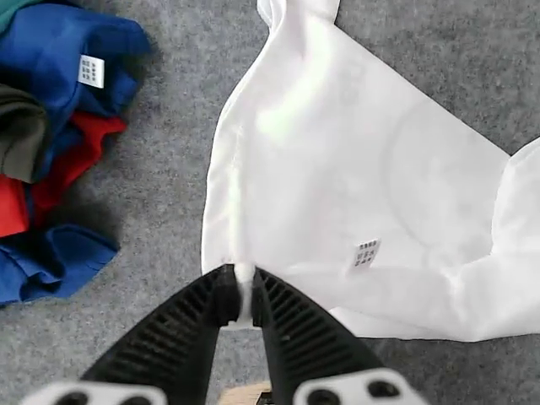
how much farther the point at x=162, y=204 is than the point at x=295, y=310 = 14 centimetres.
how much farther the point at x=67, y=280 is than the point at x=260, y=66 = 3 centimetres.
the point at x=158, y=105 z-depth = 24 centimetres.
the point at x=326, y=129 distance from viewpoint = 21 centimetres.
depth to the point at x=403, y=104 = 22 centimetres.
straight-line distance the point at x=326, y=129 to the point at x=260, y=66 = 5 centimetres.
